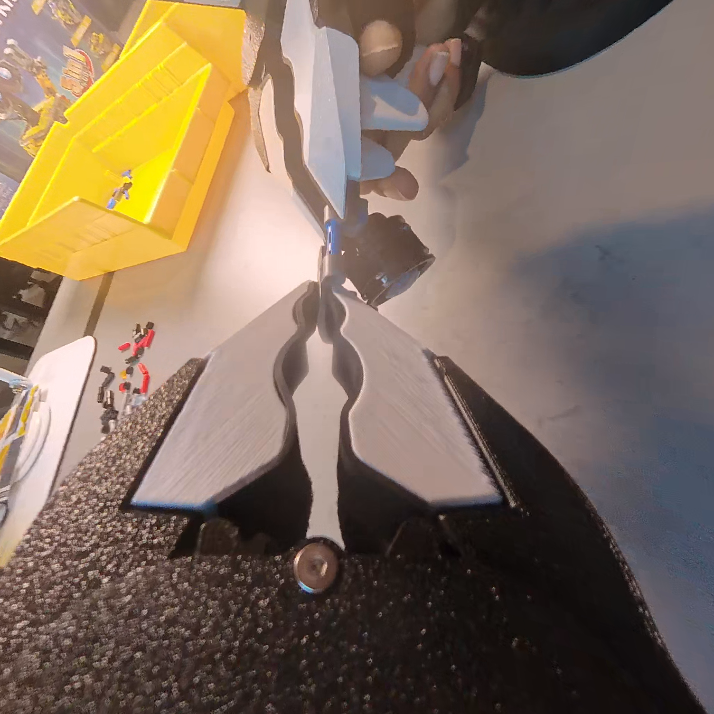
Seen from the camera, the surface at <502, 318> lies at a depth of 18.1 centimetres.
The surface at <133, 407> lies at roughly 31.6 centimetres from the camera.
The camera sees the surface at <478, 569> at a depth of 5.6 centimetres.
